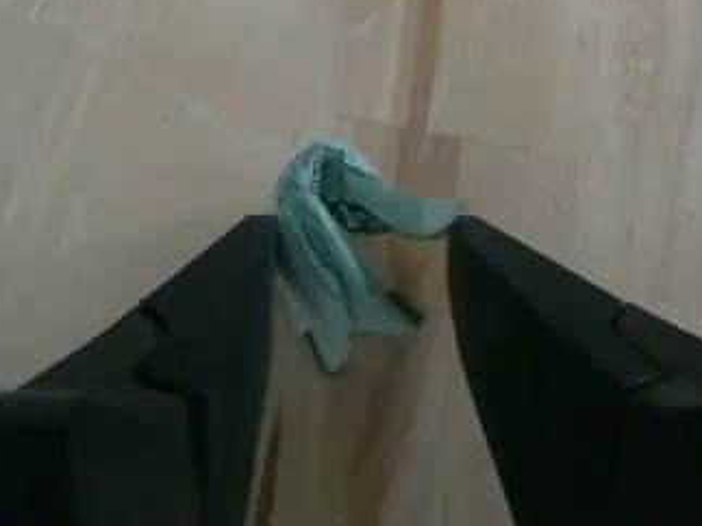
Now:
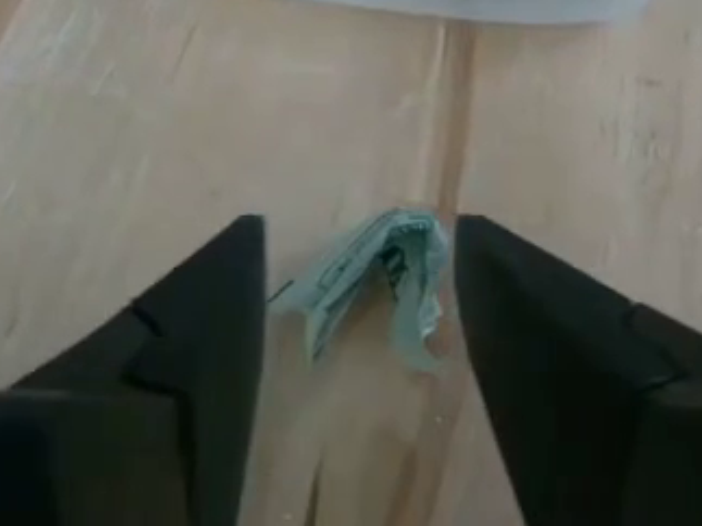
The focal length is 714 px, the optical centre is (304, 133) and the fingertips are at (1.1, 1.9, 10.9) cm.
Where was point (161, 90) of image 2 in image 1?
[105, 11]
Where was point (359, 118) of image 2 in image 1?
[321, 35]
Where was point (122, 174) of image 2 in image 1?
[62, 104]
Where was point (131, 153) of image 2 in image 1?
[72, 79]
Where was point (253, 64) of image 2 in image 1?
out of view
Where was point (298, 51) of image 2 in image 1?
out of view
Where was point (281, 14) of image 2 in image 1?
out of view
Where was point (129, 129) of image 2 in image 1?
[69, 55]
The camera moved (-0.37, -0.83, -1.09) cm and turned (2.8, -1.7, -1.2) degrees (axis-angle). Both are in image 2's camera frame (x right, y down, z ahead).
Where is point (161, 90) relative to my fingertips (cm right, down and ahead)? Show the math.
Same point in image 1: (105, 11)
Lens distortion: small
Corrected for the turn = (105, 11) rotated by (-2.8, 1.7, 1.2) degrees = (131, 44)
Shift in y = 44 - 90 = -46 px
Pixels from centre = 44 - 133 = -89 px
Depth = (focal length * move down - pixels from centre * move ahead) / shift = (714 * (-0.83) - (-89) * (-1.09)) / (-46) = (-592.62 - 97.01) / (-46) = -689.63 / (-46) = 15.0 cm
Right of the camera = (x - centre x) * depth / focal length = (161 - 304) * 15.0 / 714 = -3.0 cm
Down from the camera = (y - centre y) * depth / focal length = (90 - 133) * 15.0 / 714 = -0.9 cm
Offset = (right, down, depth) - fingertips = (-3.0, -0.9, 15.0) - (1.1, 1.9, 10.9) = (-4.1, -2.8, 4.1) cm
Would closing now pinch that exact spot? no
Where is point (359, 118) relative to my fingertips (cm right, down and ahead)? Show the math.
Same point in image 1: (321, 35)
Lens distortion: small
Corrected for the turn = (321, 35) rotated by (-2.8, 1.7, 1.2) degrees = (344, 71)
Shift in y = 71 - 118 = -47 px
Pixels from centre = 71 - 133 = -62 px
Depth = (focal length * move down - pixels from centre * move ahead) / shift = (714 * (-0.83) - (-62) * (-1.09)) / (-47) = (-592.62 - 67.58) / (-47) = -660.2 / (-47) = 14.0 cm
Right of the camera = (x - centre x) * depth / focal length = (359 - 304) * 14.0 / 714 = 1.1 cm
Down from the camera = (y - centre y) * depth / focal length = (118 - 133) * 14.0 / 714 = -0.3 cm
Offset = (right, down, depth) - fingertips = (1.1, -0.3, 14.0) - (1.1, 1.9, 10.9) = (0.0, -2.2, 3.1) cm
Would closing now pinch that exact spot? no
